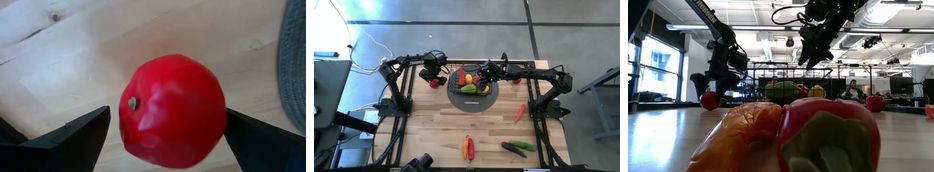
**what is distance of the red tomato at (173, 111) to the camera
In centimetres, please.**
Approx. 7.3 centimetres

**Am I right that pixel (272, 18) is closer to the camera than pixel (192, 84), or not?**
No

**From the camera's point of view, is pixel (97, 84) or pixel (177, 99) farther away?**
Pixel (97, 84)

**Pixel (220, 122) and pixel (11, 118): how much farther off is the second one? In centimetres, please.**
Approx. 7.7 centimetres

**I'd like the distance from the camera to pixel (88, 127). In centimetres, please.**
Approx. 7.5 centimetres

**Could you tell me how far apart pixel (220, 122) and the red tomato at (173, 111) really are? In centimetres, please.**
Approx. 2.9 centimetres

